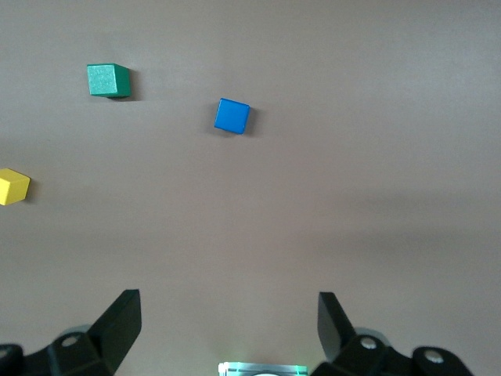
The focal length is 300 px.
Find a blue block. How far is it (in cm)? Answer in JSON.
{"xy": [232, 115], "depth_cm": 48.5}
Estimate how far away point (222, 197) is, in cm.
58.7
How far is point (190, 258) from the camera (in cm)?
61.9
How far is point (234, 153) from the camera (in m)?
0.568
